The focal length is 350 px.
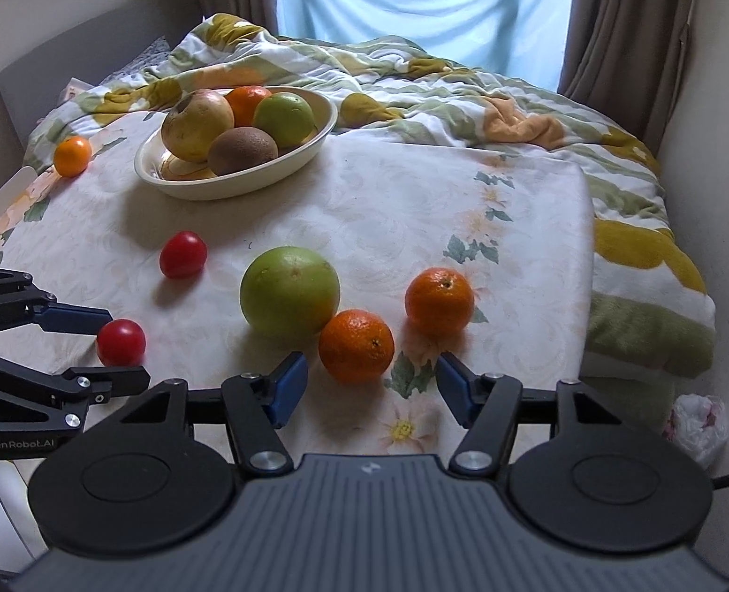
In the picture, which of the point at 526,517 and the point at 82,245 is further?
the point at 82,245

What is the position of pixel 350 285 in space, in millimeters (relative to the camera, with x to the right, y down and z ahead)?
(-8, -6, 206)

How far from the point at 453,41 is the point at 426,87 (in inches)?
21.36

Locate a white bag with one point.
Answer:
(698, 422)

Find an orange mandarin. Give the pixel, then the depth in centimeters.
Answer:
(355, 345), 15.2 centimeters

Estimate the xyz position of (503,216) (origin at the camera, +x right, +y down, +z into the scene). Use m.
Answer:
(0.104, -0.059, 0.242)

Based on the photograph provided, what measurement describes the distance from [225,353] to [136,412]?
110mm

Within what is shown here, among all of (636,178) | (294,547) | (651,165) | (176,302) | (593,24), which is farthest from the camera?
(593,24)

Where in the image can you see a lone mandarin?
(72, 155)

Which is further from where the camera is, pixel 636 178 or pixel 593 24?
pixel 593 24

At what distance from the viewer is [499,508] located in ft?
0.15

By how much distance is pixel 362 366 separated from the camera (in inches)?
6.03

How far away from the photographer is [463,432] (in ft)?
0.50

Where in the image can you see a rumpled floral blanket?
[459, 96]

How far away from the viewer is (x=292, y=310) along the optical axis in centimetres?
15.4

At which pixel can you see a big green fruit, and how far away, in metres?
(290, 293), 0.153 metres

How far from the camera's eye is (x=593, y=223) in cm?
22.4

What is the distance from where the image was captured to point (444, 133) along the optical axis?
591 millimetres

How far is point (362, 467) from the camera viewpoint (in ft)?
0.19

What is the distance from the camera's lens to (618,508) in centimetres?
3.7

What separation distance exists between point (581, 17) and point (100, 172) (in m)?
1.36

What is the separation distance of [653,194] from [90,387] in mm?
883
